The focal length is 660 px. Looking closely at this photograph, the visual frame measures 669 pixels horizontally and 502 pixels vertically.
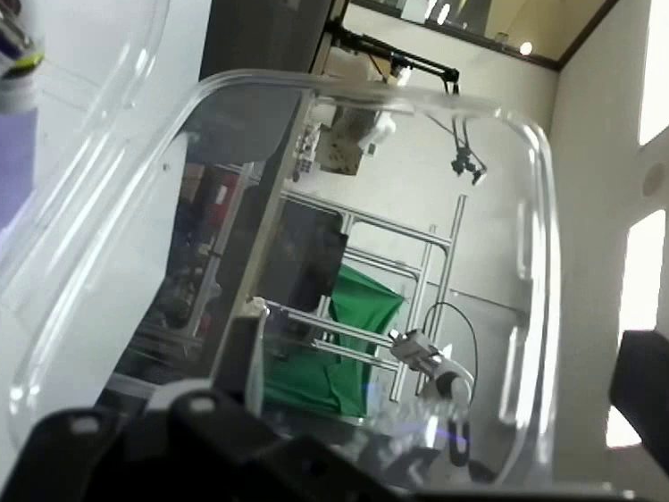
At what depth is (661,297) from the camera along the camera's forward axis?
313.1 cm

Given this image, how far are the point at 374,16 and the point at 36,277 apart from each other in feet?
18.868

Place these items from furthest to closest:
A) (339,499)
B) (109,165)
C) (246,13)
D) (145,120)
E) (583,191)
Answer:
(583,191)
(246,13)
(145,120)
(109,165)
(339,499)

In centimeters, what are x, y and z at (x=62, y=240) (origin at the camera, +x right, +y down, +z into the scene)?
(-17.0, -0.6, 40.4)

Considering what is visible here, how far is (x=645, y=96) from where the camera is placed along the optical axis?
3.844 m

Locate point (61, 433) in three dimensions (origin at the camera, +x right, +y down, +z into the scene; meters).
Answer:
(-0.043, 0.029, 0.102)

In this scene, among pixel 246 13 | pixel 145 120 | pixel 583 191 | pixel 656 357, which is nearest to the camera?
pixel 656 357

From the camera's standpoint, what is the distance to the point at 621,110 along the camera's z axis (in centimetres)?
413.0

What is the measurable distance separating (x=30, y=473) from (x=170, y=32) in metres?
0.462

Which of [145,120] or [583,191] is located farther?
[583,191]

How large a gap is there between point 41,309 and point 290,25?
47.2 cm

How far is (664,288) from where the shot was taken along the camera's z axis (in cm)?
311.8

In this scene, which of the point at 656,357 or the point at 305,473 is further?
the point at 656,357

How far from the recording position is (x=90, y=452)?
98 millimetres

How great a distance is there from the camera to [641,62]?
404.7cm

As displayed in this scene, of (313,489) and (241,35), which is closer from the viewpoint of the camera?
(313,489)

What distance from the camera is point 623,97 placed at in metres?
4.124

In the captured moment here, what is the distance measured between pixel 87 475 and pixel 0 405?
1.078ft

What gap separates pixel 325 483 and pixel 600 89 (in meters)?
4.938

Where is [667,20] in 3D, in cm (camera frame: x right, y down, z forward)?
(193.0, -133.3, 389.7)

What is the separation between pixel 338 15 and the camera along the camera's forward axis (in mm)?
1938

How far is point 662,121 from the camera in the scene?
3610mm

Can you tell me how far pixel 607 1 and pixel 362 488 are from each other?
564.2cm
